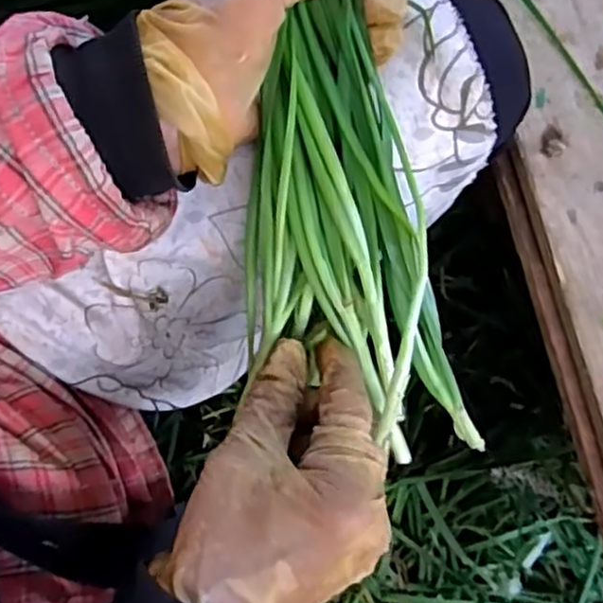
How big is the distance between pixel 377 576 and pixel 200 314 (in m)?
0.271

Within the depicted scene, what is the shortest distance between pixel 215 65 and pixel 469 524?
0.437 metres

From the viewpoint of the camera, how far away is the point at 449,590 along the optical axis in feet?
1.759

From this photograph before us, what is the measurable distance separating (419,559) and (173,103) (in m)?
0.409

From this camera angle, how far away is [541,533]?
23.10 inches

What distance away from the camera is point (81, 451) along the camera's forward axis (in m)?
0.329

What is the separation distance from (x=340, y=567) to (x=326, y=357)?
0.080 metres

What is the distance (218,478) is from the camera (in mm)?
260

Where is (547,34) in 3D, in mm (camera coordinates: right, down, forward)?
(137, -153, 396)

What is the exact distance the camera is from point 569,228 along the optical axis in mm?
375

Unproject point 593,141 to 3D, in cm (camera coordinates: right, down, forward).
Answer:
(15.6, -8.8, 38.6)

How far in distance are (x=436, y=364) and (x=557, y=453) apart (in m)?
0.352

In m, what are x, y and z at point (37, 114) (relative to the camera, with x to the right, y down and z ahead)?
(-0.097, -0.069, 0.238)

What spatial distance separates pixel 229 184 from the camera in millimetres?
320

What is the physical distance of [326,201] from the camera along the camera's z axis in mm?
277

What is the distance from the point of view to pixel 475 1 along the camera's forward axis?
33.7cm

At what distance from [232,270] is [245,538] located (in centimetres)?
14.1

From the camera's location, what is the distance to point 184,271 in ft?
1.108
